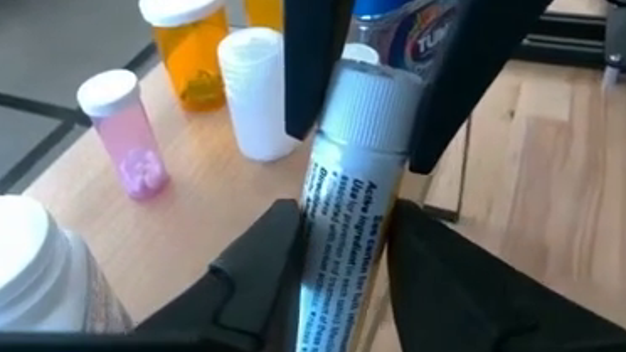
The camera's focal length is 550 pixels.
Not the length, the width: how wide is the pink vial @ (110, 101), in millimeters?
22
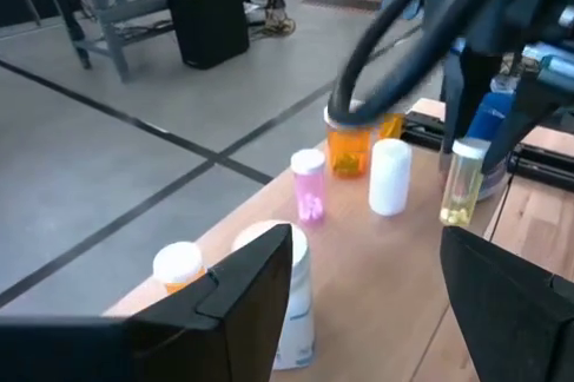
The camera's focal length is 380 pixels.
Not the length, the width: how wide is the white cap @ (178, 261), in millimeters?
27
